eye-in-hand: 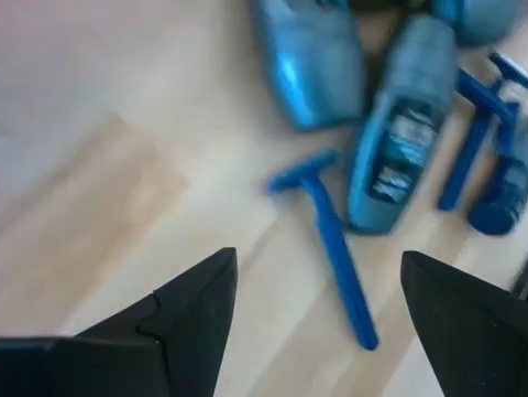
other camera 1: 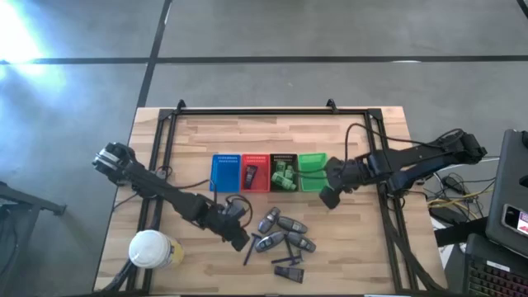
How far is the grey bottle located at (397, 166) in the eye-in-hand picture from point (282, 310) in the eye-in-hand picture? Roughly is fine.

92 mm

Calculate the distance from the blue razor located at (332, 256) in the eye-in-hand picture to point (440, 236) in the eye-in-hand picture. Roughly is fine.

91 mm

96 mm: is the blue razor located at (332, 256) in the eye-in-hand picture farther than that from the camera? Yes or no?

yes

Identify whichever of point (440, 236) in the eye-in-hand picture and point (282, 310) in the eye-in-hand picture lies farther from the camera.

point (440, 236) in the eye-in-hand picture

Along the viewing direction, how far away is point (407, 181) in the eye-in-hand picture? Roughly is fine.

172 mm

